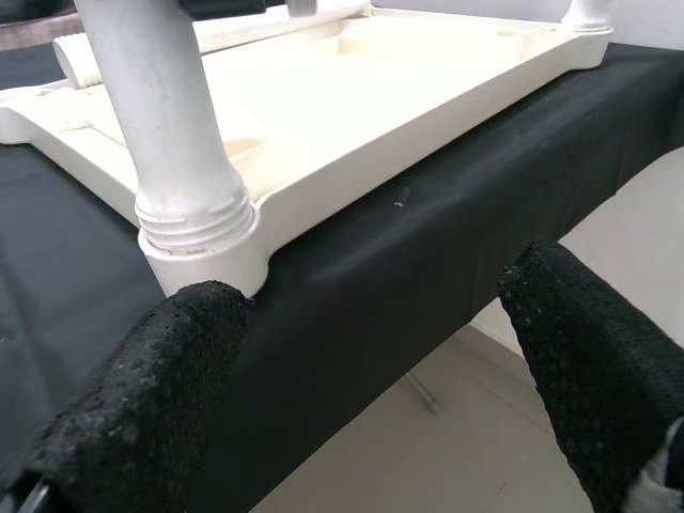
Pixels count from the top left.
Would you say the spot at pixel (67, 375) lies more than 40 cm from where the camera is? Nope
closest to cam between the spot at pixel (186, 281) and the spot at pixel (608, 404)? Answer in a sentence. It's the spot at pixel (608, 404).
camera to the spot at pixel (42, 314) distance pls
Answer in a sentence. That's 21.1 cm.
